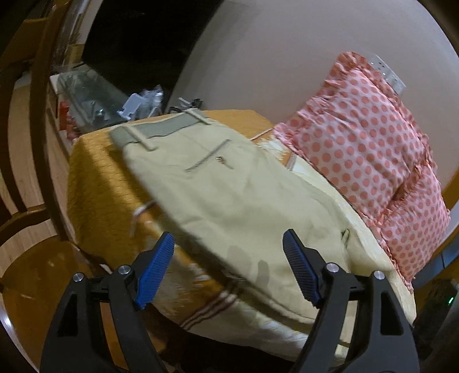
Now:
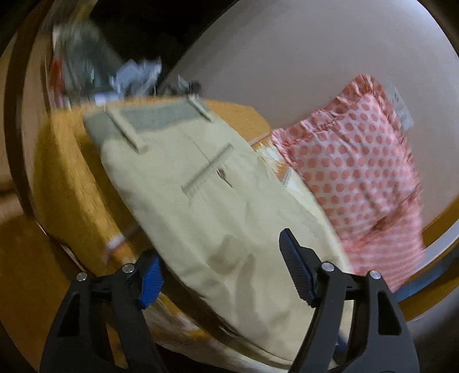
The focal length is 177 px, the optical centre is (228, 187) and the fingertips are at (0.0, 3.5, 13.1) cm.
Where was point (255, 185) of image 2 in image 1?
[255, 167]
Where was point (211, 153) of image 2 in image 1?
[211, 146]
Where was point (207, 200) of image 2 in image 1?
[208, 178]
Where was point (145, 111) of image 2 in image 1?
[152, 123]
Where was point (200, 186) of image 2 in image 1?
[202, 169]
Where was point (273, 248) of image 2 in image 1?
[274, 213]
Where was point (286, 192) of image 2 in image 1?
[290, 172]
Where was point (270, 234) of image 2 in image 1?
[272, 202]
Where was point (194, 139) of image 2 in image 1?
[195, 138]
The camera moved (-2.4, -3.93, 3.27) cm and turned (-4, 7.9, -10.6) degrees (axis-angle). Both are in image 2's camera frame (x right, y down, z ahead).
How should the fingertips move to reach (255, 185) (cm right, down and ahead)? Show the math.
In image 1: (255, 167)
Lens distortion: small
Without the rotation = (255, 167) rotated by (4, -7.9, 10.6) degrees = (235, 158)
Shift in y = 158 - 185 = -27 px
Pixels from centre = 158 - 187 = -29 px
Depth = (focal length * move down - pixels from centre * move ahead) / shift = (177 * (-3.93) - (-29) * 3.27) / (-27) = (-695.61 - (-94.83)) / (-27) = -600.78 / (-27) = 22.3 cm
Right of the camera = (x - centre x) * depth / focal length = (255 - 228) * 22.3 / 177 = 3.4 cm
Down from the camera = (y - centre y) * depth / focal length = (185 - 187) * 22.3 / 177 = -0.3 cm
From the fingertips = (right, down, depth) - fingertips = (3.4, -0.3, 22.3) - (0.0, 3.5, 13.1) = (3.4, -3.8, 9.2) cm
Between the fingers? no
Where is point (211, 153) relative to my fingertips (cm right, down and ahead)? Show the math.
In image 1: (211, 146)
Lens distortion: small
Without the rotation = (211, 146) rotated by (4, -7.9, 10.6) degrees = (195, 127)
Shift in y = 127 - 153 = -26 px
Pixels from centre = 127 - 187 = -60 px
Depth = (focal length * move down - pixels from centre * move ahead) / shift = (177 * (-3.93) - (-60) * 3.27) / (-26) = (-695.61 - (-196.2)) / (-26) = -499.41 / (-26) = 19.2 cm
Right of the camera = (x - centre x) * depth / focal length = (211 - 228) * 19.2 / 177 = -1.8 cm
Down from the camera = (y - centre y) * depth / focal length = (153 - 187) * 19.2 / 177 = -3.7 cm
From the fingertips = (right, down, depth) - fingertips = (-1.8, -3.7, 19.2) - (0.0, 3.5, 13.1) = (-1.8, -7.2, 6.1) cm
Between the fingers? no
